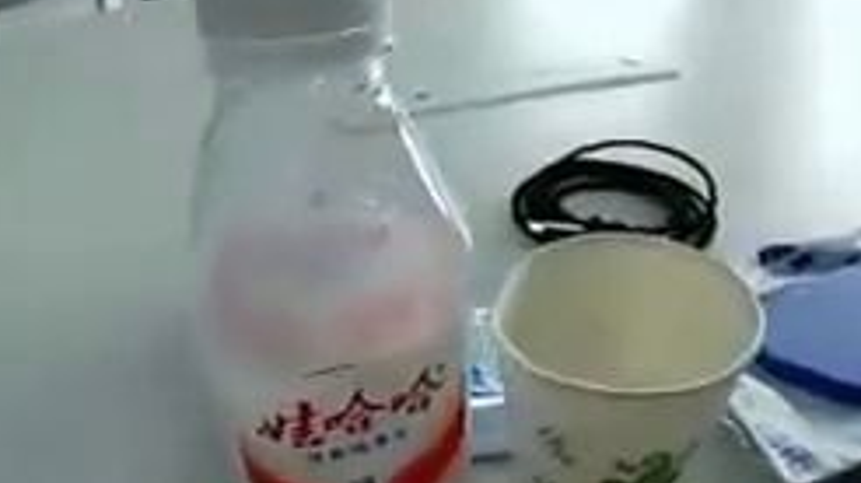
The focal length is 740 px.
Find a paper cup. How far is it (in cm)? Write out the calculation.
Position in the image: (624, 334)
Endpoints: (498, 336), (700, 440)
Size in pixels = √((700 − 498)² + (440 − 336)²) = 227 px
Actual size ≈ 5.9 cm
Distance = focal length × actual size / size in pixels = 740 × 5.9 / 227 = 19.2 cm
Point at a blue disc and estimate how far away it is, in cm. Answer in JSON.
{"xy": [848, 341], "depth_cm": 28.0}
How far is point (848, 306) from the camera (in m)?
0.30
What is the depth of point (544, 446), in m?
0.19
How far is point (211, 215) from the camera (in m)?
0.12
